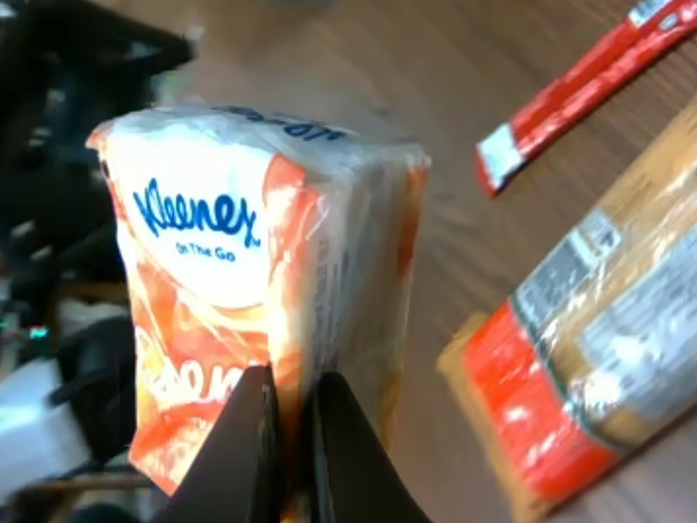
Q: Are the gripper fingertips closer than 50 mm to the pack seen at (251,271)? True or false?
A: true
